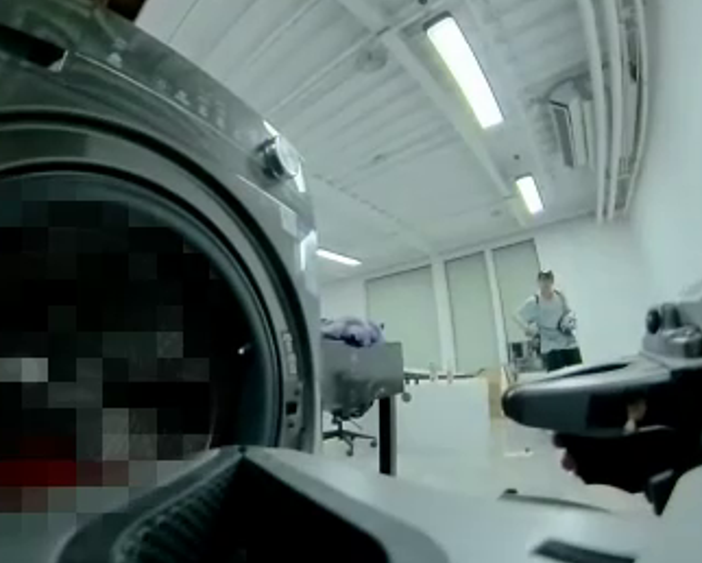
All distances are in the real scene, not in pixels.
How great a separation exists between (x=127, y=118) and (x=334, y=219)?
15.274 ft

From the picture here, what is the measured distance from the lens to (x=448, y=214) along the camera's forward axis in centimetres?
492.3

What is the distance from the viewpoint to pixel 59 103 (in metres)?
0.161

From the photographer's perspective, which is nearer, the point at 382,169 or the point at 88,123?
the point at 88,123

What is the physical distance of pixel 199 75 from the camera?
1.027 ft

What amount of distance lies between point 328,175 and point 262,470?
3881 mm

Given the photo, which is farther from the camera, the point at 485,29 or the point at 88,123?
the point at 485,29

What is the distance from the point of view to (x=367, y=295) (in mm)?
5970

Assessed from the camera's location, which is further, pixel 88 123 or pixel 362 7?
pixel 362 7

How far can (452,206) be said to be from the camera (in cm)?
469.5

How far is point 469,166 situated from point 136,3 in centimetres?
358.2

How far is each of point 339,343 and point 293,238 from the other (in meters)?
0.397

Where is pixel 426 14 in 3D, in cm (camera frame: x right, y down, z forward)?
(55.8, -159.5, 176.0)

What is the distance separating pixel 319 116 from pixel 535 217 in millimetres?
3847

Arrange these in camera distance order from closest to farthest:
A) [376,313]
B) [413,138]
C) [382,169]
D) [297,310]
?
[297,310] < [413,138] < [382,169] < [376,313]

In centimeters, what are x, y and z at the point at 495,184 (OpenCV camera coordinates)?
(180.1, -115.7, 404.4)

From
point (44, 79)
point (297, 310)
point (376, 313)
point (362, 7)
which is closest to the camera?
point (44, 79)

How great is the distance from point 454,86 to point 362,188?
175.9cm

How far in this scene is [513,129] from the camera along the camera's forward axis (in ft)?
10.568

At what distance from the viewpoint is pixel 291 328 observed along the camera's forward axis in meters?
0.398

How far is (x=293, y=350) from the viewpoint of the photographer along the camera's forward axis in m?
0.396

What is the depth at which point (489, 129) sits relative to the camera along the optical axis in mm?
3204

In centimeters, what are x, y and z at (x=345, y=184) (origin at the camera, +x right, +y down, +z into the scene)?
(-3.7, -117.5, 398.3)
